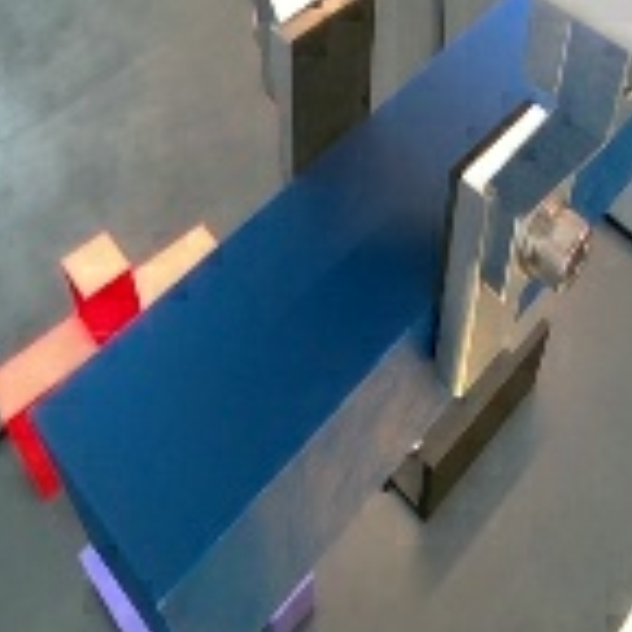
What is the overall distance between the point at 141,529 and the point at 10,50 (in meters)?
0.433

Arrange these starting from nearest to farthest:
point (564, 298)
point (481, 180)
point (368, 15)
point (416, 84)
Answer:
point (481, 180) < point (368, 15) < point (416, 84) < point (564, 298)

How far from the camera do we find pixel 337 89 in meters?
0.161

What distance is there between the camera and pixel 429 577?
408mm

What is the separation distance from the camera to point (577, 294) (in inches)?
20.56

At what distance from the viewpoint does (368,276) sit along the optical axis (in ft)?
0.480

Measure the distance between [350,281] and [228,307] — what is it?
26mm

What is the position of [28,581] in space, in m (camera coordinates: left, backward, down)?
(0.176, -0.414, 0.122)

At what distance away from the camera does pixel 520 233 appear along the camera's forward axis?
11.8cm

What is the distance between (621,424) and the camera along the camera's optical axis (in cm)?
46.0

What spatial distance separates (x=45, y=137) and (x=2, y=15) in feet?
0.206

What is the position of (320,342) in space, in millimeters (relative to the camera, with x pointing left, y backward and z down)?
(-1, -138, 4)

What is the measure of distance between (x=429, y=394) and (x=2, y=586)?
35.0 cm

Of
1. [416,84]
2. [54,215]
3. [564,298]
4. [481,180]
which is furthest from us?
[564,298]

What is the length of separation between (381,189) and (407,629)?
285mm

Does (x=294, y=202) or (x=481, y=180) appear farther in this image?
(x=294, y=202)

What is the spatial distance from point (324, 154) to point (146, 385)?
0.061 metres

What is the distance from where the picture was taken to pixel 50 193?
0.486m

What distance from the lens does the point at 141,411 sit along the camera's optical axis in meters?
0.127

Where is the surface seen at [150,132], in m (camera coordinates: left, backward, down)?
(0.121, -0.522, -0.100)

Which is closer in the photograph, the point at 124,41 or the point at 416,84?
the point at 416,84

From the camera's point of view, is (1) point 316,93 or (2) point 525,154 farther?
(1) point 316,93

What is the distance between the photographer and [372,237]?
152mm
